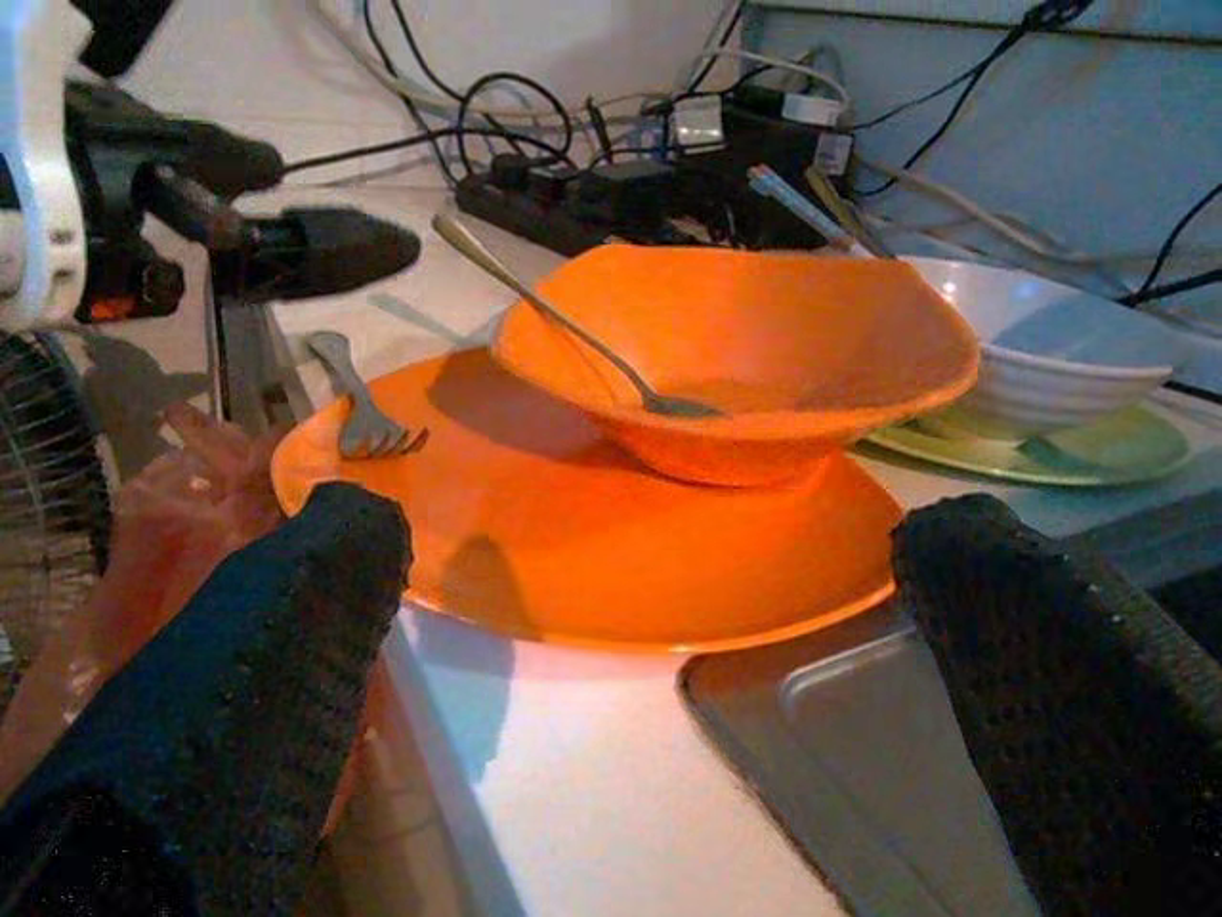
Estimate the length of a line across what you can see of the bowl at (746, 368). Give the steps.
Actual span: about 16.4 cm
Opposite edges: (492, 352), (971, 383)
Apparent span = sqrt((971 - 492)^2 + (383 - 352)^2) = 480 px
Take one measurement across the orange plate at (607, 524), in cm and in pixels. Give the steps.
Actual span: about 20.8 cm
Opposite edges: (293, 434), (876, 601)
Apparent span = sqrt((876 - 293)^2 + (601 - 434)^2) = 606 px
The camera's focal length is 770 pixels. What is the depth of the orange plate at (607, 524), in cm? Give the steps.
Distance = focal length * actual span / apparent span = 770 * 20.8 / 606 = 26.4 cm
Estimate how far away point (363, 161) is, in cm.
70.7
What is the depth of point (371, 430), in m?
0.291
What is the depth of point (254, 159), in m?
0.250
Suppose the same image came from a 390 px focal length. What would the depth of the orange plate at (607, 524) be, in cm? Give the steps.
Distance = focal length * actual span / apparent span = 390 * 20.8 / 606 = 13.4 cm
